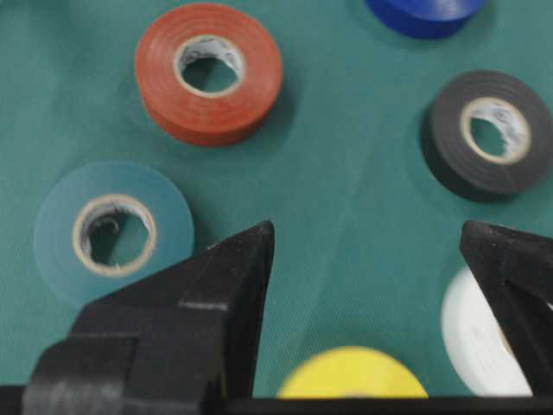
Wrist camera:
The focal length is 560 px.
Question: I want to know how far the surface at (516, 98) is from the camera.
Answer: Maybe 302 mm.

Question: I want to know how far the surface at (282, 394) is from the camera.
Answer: Maybe 262 mm.

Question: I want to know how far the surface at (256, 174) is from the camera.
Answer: Maybe 293 mm.

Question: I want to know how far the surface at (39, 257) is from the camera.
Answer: Maybe 249 mm.

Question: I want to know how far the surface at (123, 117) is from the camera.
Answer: Maybe 294 mm.

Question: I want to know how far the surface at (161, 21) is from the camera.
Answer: Maybe 293 mm.

